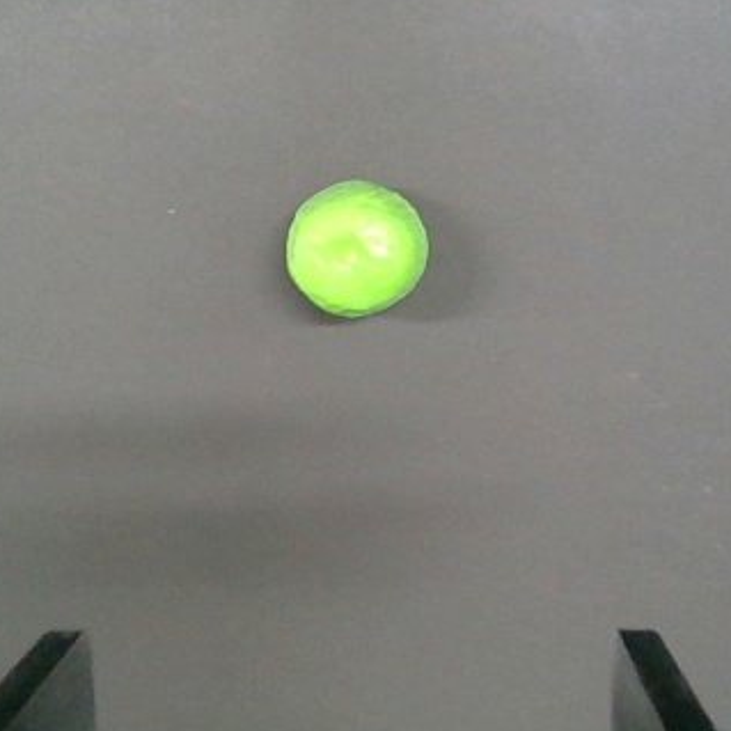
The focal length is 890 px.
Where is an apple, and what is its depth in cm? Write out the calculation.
Location: (358, 250)
Opposite edges: (294, 286), (418, 211)
Apparent size = √((418 − 294)² + (286 − 211)²) = 145 px
Physical size ≈ 7.6 cm
Distance = focal length × physical size ÷ apparent size = 890 × 7.6 ÷ 145 = 46.6 cm
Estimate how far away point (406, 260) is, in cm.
46.4
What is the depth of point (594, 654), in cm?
57.4
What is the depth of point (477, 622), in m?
0.57
